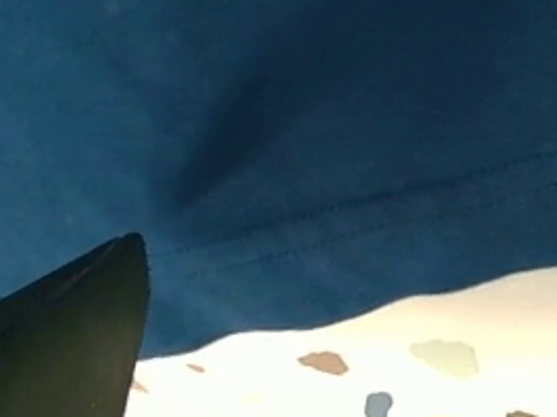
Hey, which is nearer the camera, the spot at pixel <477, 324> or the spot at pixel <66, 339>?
spot at pixel <66, 339>
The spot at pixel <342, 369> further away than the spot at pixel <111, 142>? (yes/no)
Yes.
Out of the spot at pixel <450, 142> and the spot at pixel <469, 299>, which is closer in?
spot at pixel <450, 142>
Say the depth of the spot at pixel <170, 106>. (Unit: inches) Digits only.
5.7
